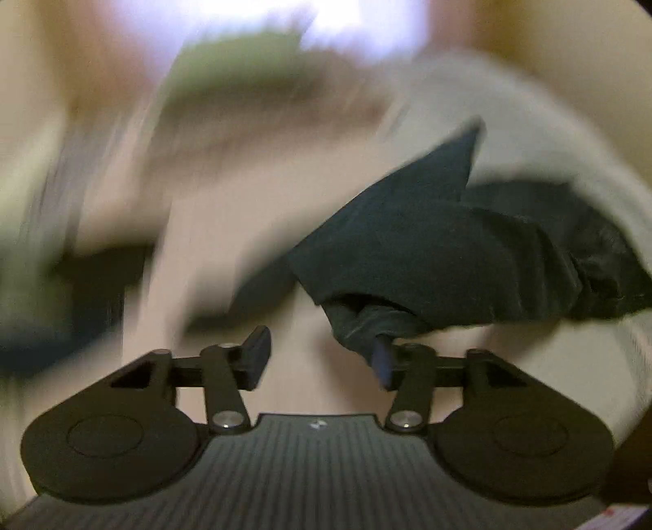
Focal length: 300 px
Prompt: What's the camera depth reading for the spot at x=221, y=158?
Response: The spot at x=221, y=158 sits 70 centimeters from the camera.

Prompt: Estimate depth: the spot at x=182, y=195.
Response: The spot at x=182, y=195 appears at a camera distance of 63 centimeters.

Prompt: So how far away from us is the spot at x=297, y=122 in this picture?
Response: The camera is separated from the spot at x=297, y=122 by 71 centimeters.

